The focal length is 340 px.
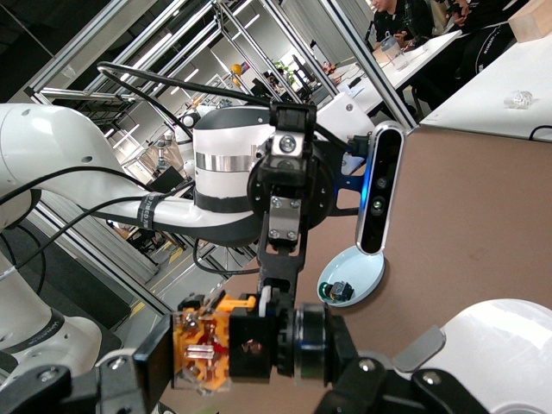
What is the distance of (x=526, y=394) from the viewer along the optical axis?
0.274 metres

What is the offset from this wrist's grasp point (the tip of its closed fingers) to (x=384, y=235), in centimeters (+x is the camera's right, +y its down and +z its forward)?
(8.6, -4.0, 7.4)

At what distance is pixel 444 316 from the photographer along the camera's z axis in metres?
0.559

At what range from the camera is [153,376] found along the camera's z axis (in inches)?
4.76

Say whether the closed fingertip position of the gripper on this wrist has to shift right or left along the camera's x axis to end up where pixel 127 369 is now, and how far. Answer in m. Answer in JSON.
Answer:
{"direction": "left", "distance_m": 0.039}

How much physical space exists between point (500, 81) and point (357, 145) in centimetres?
106.6

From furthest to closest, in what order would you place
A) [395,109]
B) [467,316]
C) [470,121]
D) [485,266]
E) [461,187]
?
[395,109] > [470,121] > [461,187] > [485,266] > [467,316]

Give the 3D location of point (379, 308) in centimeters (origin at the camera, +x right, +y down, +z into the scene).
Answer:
(20.5, 20.1, 67.0)

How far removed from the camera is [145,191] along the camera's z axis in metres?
0.410

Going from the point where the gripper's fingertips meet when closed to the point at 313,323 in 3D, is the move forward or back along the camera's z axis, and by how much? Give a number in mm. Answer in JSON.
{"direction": "back", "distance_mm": 28}

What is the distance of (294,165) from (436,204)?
70.8cm

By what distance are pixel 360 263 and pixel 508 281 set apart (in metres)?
0.318

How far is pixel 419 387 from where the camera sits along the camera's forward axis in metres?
0.099

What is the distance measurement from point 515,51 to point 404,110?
0.407 metres

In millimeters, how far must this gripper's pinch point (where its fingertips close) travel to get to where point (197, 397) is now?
835

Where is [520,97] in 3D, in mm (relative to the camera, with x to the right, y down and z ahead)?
(649, -296, 886)

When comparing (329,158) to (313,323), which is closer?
(313,323)

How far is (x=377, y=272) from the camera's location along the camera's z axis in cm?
73.1

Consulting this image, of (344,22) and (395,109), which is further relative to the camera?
(395,109)

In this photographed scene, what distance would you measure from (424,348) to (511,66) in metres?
1.085

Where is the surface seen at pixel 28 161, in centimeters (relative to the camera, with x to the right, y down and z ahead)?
(-27.4, -5.1, 36.3)

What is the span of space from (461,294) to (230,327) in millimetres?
558

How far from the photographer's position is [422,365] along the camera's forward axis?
351mm

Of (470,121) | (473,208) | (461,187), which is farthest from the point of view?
(470,121)

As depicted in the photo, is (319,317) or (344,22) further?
(344,22)

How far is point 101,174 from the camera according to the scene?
381 millimetres

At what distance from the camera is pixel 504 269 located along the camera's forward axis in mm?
549
